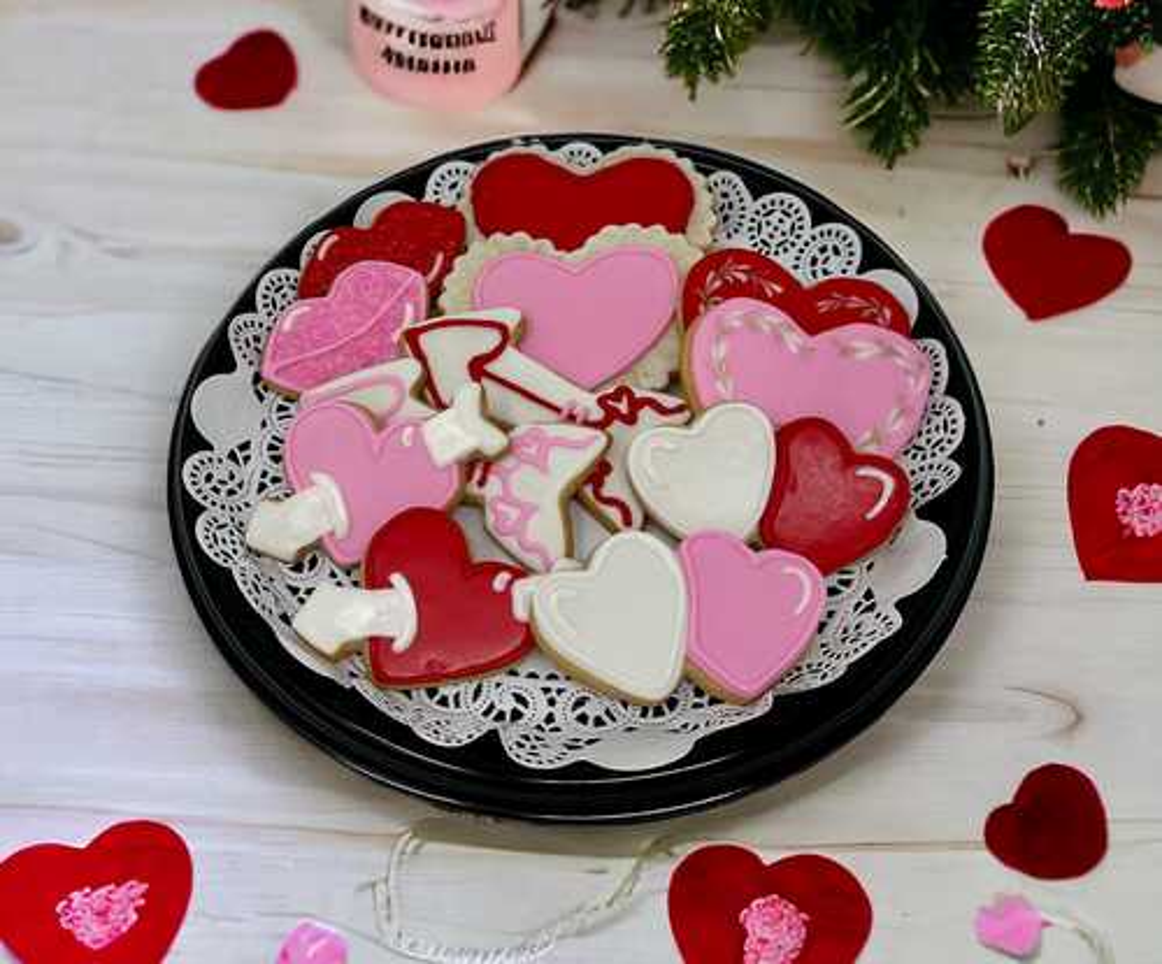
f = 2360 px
<question>In three-dimensional space, how far apart are the pink icing heart @ (812, 372) and the red icing heart @ (788, 293) in centimeters?</question>
<answer>Approximately 4.0 cm.</answer>
<question>Depth to the decorated sugar cookie @ (366, 475), please. Give it in centimeters.</question>
<answer>Roughly 88.7 cm.</answer>
<question>Could you estimate how far the red icing heart @ (788, 293) is from the camera in centimeters?</question>
<answer>93.5 cm from the camera.</answer>
